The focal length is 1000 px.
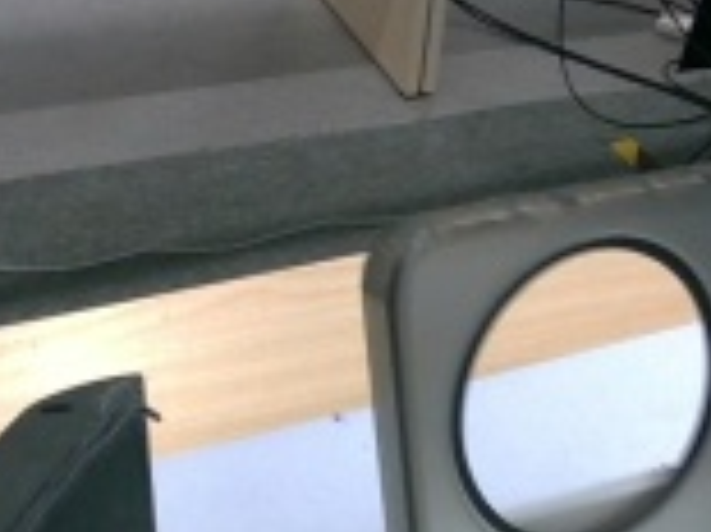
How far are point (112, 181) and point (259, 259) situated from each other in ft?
0.98

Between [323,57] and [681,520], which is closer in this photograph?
[681,520]

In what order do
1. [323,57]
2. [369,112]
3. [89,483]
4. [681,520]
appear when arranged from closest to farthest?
[89,483]
[681,520]
[369,112]
[323,57]

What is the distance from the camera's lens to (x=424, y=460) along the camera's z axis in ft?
0.46

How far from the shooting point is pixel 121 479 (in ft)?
0.29

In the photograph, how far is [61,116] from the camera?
1739mm

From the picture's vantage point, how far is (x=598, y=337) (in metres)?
0.37

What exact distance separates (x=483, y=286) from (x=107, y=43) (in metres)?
1.93

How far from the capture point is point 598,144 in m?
1.77

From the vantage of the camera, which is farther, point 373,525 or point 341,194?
point 341,194

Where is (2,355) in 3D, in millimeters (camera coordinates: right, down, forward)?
(-123, 32, 350)

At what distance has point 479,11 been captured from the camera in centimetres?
214.4

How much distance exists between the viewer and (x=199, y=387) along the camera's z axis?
1.126 feet

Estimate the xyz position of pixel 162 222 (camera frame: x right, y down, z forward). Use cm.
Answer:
(-28.7, -6.2, 152.2)

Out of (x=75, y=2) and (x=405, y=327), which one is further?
(x=75, y=2)

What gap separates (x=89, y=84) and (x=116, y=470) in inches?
71.95

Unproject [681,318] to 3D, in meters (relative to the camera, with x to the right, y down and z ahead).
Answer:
(0.128, 0.021, 0.384)

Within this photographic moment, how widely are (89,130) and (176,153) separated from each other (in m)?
0.16

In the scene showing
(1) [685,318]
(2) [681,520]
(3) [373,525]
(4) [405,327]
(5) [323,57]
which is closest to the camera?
(4) [405,327]

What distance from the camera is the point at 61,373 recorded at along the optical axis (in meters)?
0.34

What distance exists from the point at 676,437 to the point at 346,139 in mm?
1452

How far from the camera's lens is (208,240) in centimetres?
148.8

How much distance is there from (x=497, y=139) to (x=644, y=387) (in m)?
1.47
